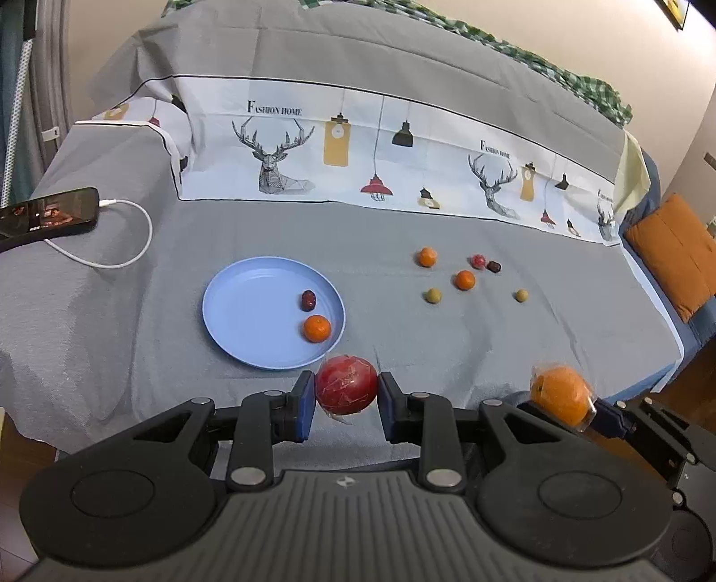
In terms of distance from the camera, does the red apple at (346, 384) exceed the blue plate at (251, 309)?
No
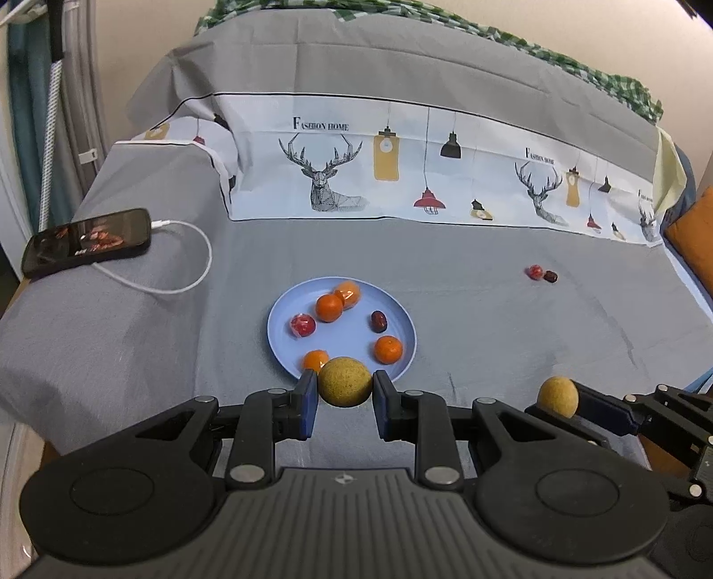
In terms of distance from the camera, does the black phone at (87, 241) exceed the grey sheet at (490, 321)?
No
